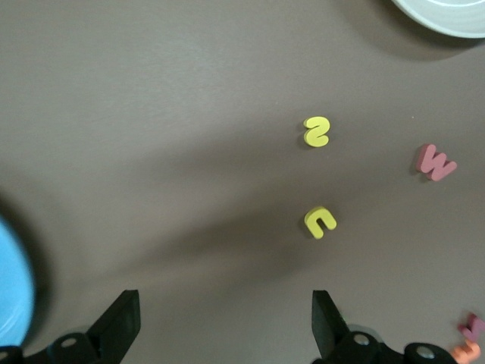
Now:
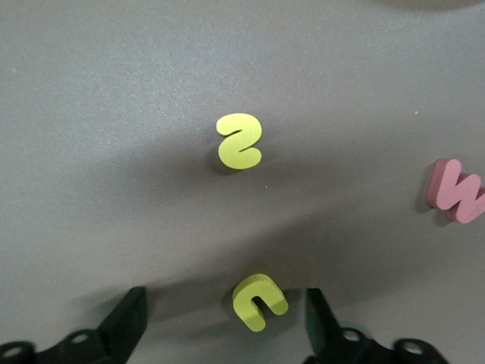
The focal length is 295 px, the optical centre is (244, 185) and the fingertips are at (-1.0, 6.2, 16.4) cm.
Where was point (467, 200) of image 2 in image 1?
[438, 167]
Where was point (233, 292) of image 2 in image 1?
[306, 215]
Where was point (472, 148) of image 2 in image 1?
[443, 138]
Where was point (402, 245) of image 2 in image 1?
[400, 193]
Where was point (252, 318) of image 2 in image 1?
[316, 230]
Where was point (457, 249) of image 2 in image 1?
[431, 196]
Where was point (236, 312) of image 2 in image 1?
[307, 227]
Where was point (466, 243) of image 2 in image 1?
[436, 193]
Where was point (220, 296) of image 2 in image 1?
[298, 218]
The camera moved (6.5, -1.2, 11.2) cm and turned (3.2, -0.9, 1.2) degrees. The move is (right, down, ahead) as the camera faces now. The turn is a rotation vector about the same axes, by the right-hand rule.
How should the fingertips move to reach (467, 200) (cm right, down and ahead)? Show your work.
Same point in image 1: (438, 167)
Lens distortion: small
With the camera's turn undone = (438, 167) rotated by (-3.2, 0.9, -1.2) degrees = (444, 179)
Parallax in x = 444 − 467 = -23 px
Pixels from centre = 444 − 244 = 200 px
Depth = (focal length × move right − pixels from centre × move ahead) / parallax = (295 × 6.5 − 200 × 11.2) / (-23) = (1917.5 − 2240) / (-23) = -322.5 / (-23) = 14.0 cm
Right of the camera ≈ 10.8 cm
Down from the camera ≈ 0.7 cm
Offset = (right, down, depth) − fingertips = (10.8, 0.7, 14.0) − (-1.0, 6.2, 16.4) = (11.8, -5.5, -2.4) cm
Between the fingers? no
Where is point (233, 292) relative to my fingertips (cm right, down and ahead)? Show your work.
Same point in image 1: (306, 215)
Lens distortion: small
With the camera's turn undone = (306, 215) rotated by (-3.2, 0.9, -1.2) degrees = (312, 231)
Parallax in x = 312 − 233 = 79 px
Pixels from centre = 312 − 244 = 68 px
Depth = (focal length × move right − pixels from centre × move ahead) / parallax = (295 × 6.5 − 68 × 11.2) / 79 = (1917.5 − 761.6) / 79 = 1155.9 / 79 = 14.6 cm
Right of the camera = (x − centre x) × depth / focal length = (233 − 244) × 14.6 / 295 = -0.5 cm
Down from the camera = (y − centre y) × depth / focal length = (292 − 185) × 14.6 / 295 = 5.3 cm
Offset = (right, down, depth) − fingertips = (-0.5, 5.3, 14.6) − (-1.0, 6.2, 16.4) = (0.5, -0.9, -1.8) cm
Between the fingers? yes
